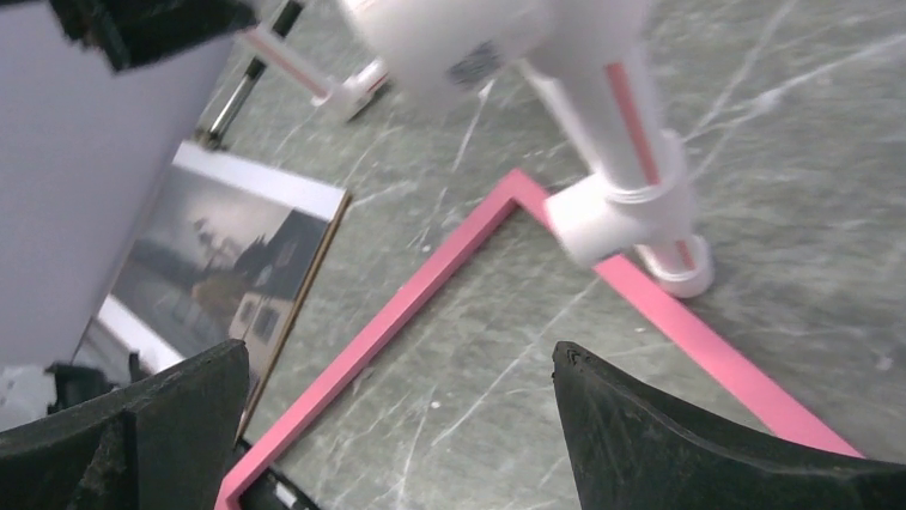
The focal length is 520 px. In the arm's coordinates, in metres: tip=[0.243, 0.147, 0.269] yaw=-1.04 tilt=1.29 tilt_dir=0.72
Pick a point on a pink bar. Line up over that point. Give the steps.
Pink bar: at (777, 410)
Where the gripper would land: (622, 425)
Gap right in the image ~ 0.090 m
Gap up in the image ~ 0.001 m
Image right, in the arm's axes = (cos(yaw), sin(yaw)) = (cos(-1.04), sin(-1.04)) = (0.506, -0.862)
Image up, in the arm's axes = (-sin(yaw), cos(yaw)) = (0.862, 0.506)
Move = gap right * image right + gap up * image up = 0.090 * (0.506, -0.862) + 0.001 * (0.862, 0.506) = (0.046, -0.077) m
Goal = tip + move = (0.243, 0.147) + (0.046, -0.077) = (0.289, 0.070) m
Length of the move = sqrt(0.046**2 + (-0.077)**2) = 0.090 m
Already lined up (within 0.02 m)? 0.090 >= 0.02, so no
